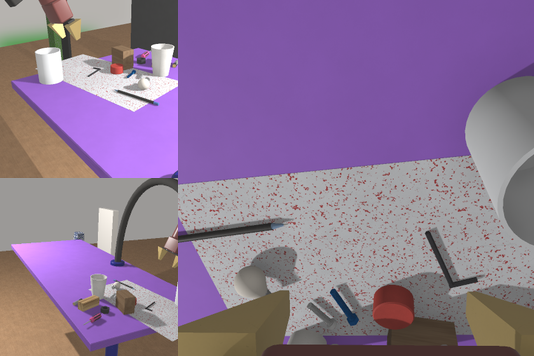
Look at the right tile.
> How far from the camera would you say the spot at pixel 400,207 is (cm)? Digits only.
31.8
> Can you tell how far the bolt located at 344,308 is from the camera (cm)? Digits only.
38.8
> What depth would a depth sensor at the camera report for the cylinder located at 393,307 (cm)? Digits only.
35.3
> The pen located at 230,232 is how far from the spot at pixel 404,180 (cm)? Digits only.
19.3
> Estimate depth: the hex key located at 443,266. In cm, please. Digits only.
34.4
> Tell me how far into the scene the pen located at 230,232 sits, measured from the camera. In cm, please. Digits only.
34.9
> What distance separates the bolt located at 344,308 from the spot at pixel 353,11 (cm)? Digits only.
31.4
